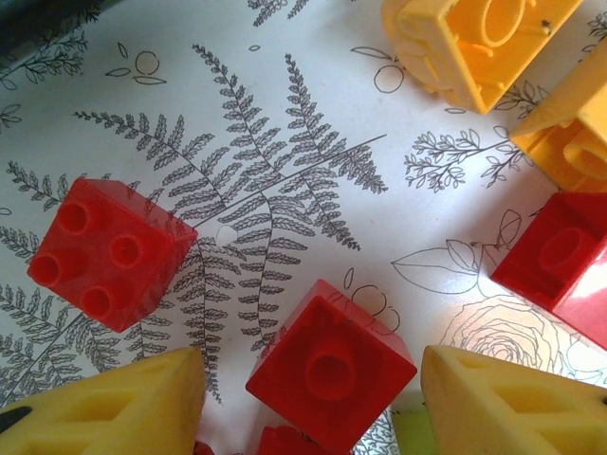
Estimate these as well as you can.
[INFO] farther object (the table at [285, 142] | the red lego at [330, 365]): The table.
[INFO] sensor-to-point [505, 221] distance: 10.9 cm.
[INFO] point [582, 370] distance from lens: 11.1 cm.
[INFO] sensor-to-point [510, 106] distance: 10.6 cm.
